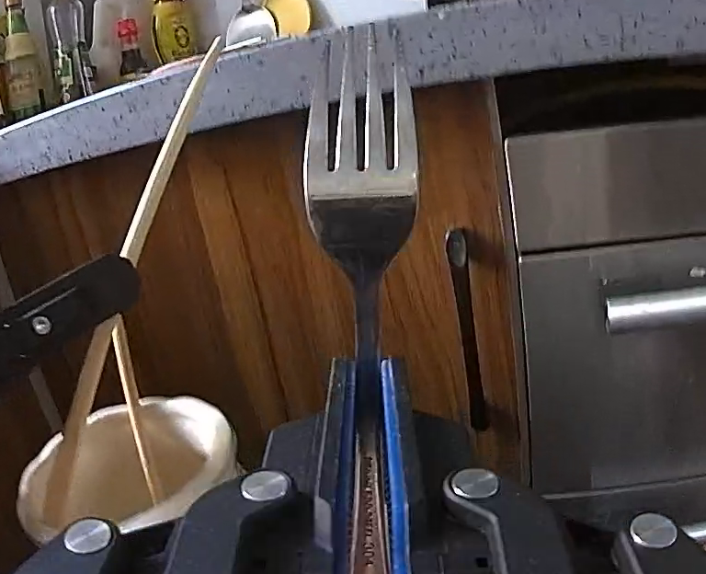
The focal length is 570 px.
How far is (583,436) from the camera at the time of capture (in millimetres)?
396

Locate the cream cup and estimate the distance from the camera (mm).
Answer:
(187, 427), 201 mm

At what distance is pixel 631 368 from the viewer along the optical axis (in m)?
0.365

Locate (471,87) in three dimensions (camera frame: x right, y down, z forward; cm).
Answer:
(7.2, -12.1, 32.5)

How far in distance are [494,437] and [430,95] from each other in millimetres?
253

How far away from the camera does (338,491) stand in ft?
0.267

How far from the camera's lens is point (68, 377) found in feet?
1.683

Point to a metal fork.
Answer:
(360, 178)

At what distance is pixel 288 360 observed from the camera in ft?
1.415

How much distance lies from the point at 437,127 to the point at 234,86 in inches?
5.08

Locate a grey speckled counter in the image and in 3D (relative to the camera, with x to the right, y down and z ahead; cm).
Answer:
(645,32), at (16.2, -13.7, 25.9)

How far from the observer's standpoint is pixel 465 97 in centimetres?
32.7

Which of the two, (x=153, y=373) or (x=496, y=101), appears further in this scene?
(x=153, y=373)

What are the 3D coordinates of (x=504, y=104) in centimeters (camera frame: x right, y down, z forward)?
(9.6, -11.4, 33.5)

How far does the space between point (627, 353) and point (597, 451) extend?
0.291 ft

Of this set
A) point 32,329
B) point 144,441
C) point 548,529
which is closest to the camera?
point 548,529

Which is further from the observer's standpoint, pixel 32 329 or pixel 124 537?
pixel 32 329

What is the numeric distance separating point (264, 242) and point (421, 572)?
0.344 m

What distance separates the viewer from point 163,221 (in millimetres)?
413

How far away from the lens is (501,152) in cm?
34.0
